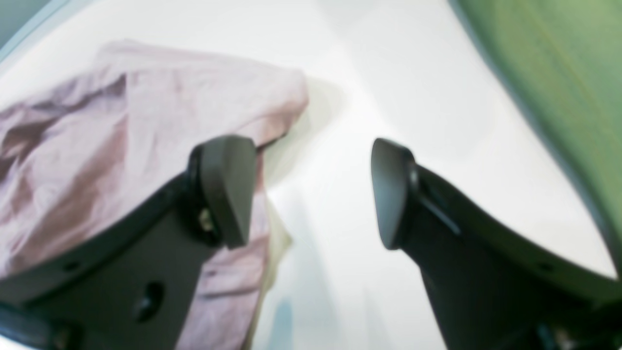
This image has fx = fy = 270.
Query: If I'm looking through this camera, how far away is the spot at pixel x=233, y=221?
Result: 0.087 m.
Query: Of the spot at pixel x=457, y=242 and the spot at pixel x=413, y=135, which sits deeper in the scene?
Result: The spot at pixel x=413, y=135.
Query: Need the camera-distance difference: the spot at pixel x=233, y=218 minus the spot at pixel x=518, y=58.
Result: -0.111 m.
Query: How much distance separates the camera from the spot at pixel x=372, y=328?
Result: 0.176 m.
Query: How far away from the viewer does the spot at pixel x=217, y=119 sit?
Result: 0.222 m.
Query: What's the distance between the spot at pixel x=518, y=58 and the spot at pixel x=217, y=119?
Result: 0.239 m.
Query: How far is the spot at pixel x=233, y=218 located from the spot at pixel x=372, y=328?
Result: 0.142 m.
